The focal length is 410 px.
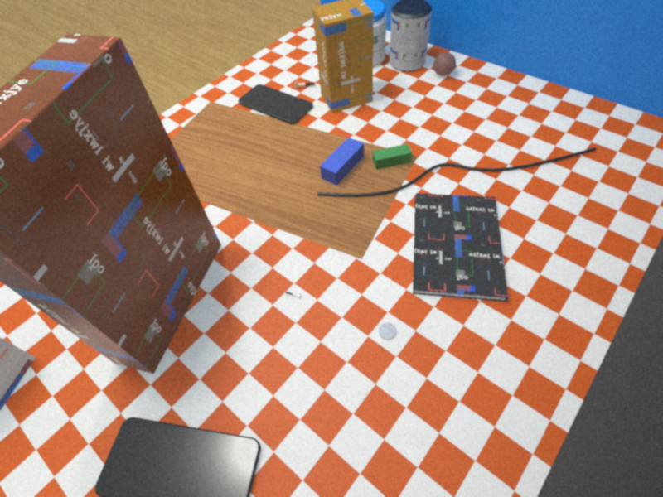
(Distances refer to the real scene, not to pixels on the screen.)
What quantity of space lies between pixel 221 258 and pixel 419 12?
570 millimetres

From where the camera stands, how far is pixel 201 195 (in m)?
0.67

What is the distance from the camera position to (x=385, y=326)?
50.7 cm

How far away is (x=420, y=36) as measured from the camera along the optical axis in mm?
773

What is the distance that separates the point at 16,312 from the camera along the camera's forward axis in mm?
561

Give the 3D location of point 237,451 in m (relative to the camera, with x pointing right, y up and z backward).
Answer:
(-0.099, -0.212, -0.430)

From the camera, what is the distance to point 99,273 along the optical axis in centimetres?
38.1

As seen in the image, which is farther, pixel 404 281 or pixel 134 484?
pixel 404 281

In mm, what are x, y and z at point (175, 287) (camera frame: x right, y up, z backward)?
(-193, -49, -507)

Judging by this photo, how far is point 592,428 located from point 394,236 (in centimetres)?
32.0

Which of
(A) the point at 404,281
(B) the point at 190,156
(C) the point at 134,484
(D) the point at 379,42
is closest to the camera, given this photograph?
(C) the point at 134,484

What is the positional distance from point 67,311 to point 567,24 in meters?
0.84

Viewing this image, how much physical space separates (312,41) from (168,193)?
0.64 meters

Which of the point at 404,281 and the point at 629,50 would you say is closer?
the point at 404,281

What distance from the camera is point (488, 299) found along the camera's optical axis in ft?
1.71

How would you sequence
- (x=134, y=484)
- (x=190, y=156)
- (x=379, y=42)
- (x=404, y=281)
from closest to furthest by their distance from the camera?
(x=134, y=484)
(x=404, y=281)
(x=190, y=156)
(x=379, y=42)

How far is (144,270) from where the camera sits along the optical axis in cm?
44.4

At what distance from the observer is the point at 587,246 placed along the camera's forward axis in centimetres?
55.7

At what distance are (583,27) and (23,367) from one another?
3.168ft

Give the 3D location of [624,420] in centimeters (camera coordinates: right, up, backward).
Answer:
(21.9, -12.9, -30.7)

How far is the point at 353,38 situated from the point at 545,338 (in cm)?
53.3

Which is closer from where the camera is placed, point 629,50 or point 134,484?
point 134,484

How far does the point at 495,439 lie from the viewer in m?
0.43
